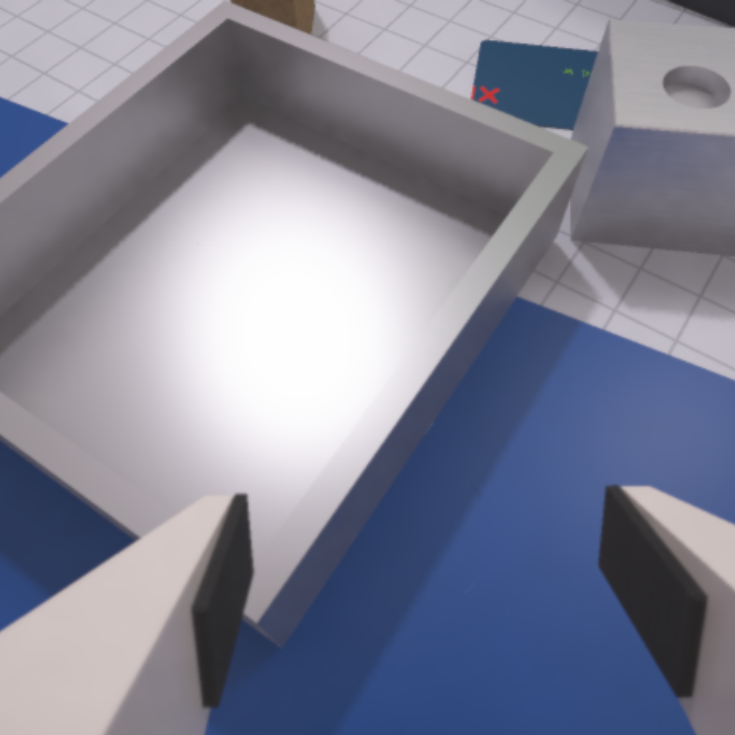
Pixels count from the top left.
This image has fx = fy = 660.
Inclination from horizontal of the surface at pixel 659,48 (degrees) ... 0
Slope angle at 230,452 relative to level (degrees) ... 0
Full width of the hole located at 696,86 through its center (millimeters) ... 21
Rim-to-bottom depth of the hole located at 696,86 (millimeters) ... 7
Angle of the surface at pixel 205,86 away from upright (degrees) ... 0
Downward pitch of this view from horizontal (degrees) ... 60
